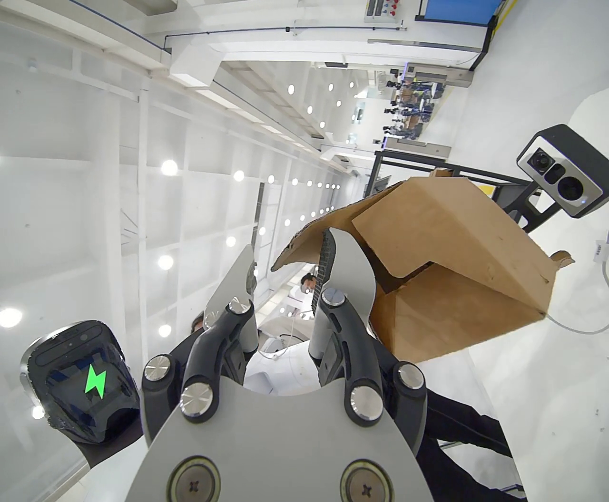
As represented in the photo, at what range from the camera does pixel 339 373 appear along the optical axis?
0.074m

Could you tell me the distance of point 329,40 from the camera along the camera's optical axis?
2.971 m

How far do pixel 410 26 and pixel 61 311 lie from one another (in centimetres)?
586.8

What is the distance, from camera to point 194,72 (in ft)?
9.111

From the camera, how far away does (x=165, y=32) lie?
112.16 inches

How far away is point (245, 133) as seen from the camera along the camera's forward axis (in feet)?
14.058

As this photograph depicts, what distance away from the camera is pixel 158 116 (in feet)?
10.125

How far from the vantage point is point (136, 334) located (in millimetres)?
3474

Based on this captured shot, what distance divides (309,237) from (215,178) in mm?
4273

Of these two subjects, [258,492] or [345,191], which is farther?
[345,191]

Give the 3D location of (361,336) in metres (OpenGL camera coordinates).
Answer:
(0.023, -0.030, -0.075)

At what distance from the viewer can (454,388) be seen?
1580mm

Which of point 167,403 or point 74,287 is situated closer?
point 167,403

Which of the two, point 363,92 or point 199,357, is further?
point 363,92

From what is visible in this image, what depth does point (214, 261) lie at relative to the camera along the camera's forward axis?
4418 millimetres

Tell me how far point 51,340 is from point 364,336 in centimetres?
56.4

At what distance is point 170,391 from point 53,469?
505.7cm

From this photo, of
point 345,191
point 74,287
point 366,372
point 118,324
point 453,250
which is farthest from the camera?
point 345,191

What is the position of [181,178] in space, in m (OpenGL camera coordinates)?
(-1.697, 1.032, -3.557)

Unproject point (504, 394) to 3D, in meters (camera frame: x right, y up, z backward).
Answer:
(0.399, -0.276, -0.388)

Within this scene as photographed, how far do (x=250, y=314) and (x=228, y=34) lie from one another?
4076 mm

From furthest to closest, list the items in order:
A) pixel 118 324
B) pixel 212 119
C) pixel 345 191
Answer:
pixel 345 191 → pixel 212 119 → pixel 118 324

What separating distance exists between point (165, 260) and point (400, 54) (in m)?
4.653
